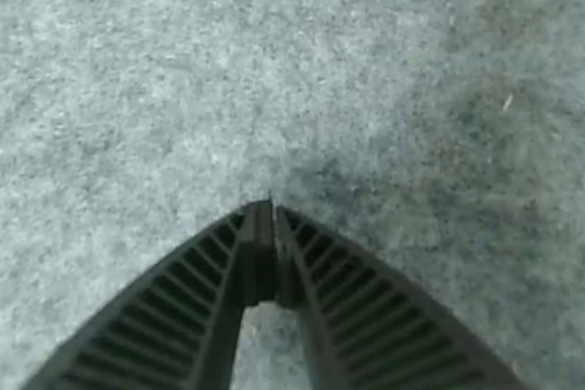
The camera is 154 mm above the table.
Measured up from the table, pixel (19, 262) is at 0 mm.
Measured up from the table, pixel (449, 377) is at 69 mm.
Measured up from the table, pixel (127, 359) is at 62 mm.
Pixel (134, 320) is 55 mm above the table.
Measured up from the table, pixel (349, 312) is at 56 mm.
